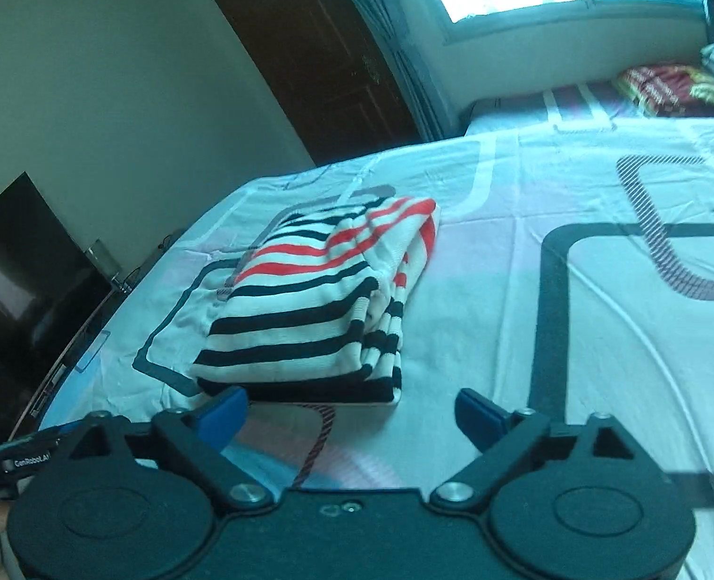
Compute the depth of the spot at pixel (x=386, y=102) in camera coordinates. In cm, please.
190.5 centimetres.
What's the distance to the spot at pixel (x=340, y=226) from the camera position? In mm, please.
399 millimetres.
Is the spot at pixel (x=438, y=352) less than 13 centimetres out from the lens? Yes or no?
No.
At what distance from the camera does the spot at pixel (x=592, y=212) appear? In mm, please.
302 millimetres.
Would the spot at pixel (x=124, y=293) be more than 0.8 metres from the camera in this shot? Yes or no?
Yes.
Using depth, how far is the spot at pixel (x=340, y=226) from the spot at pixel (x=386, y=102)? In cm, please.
185.2 centimetres.
